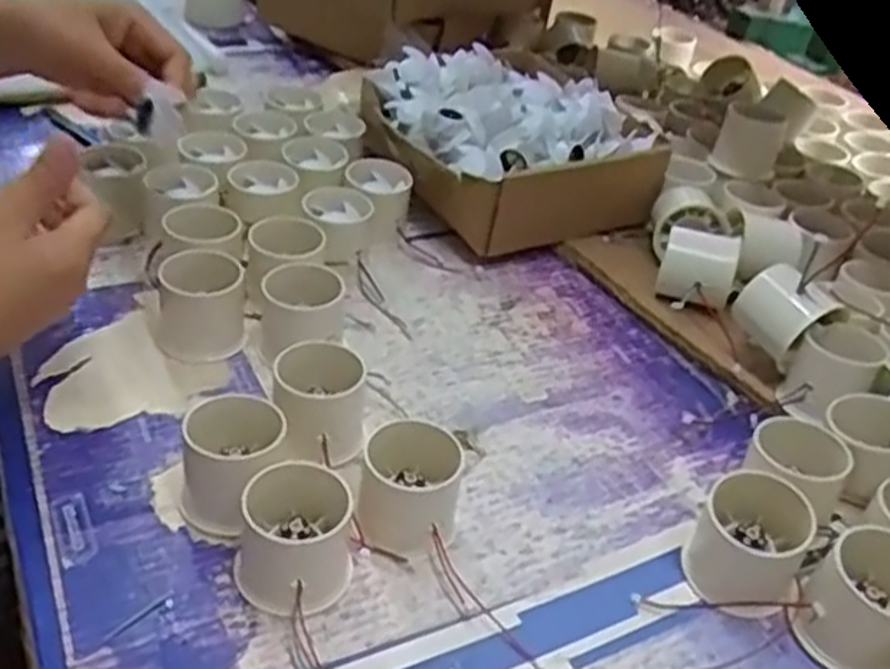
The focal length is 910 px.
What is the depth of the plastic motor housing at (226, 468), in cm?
46.7
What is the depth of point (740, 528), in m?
0.432
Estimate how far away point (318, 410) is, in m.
0.484
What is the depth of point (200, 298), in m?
0.552
